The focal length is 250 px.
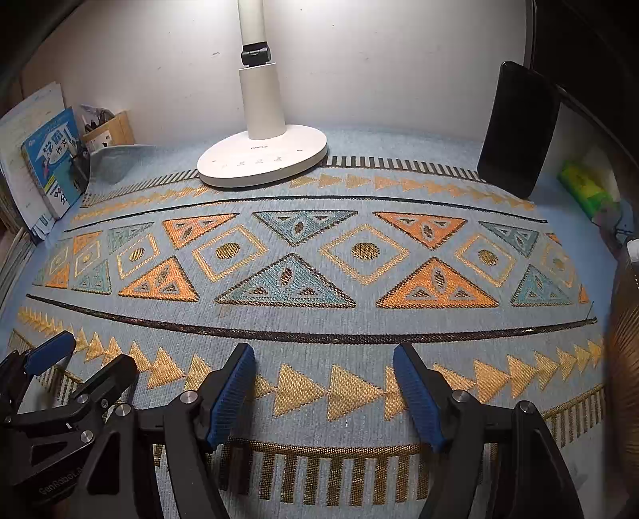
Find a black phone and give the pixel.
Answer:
[517,128]

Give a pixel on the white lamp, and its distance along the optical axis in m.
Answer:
[262,154], 0.231 m

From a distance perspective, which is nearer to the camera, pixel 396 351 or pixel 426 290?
pixel 396 351

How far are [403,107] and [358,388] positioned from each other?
0.350 meters

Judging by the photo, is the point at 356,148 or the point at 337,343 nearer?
the point at 337,343

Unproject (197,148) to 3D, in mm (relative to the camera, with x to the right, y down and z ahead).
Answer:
(-193, -208, 305)

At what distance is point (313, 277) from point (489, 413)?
12.0 cm

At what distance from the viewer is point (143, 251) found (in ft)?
0.575

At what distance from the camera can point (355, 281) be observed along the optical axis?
5.83 inches

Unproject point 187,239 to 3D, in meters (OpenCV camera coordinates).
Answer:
(-0.111, -0.036, 0.179)

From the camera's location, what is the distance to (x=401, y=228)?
0.175 m

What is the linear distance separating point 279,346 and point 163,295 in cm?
9.5

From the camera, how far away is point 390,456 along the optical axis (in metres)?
0.089

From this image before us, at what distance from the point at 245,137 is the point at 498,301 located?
1.078 feet

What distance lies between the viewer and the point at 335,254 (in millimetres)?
161

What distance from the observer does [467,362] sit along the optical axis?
0.113 metres

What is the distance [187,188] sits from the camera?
23.2cm

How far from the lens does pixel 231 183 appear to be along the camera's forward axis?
210mm

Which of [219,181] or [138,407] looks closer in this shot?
[138,407]

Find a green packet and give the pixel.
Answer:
(585,188)
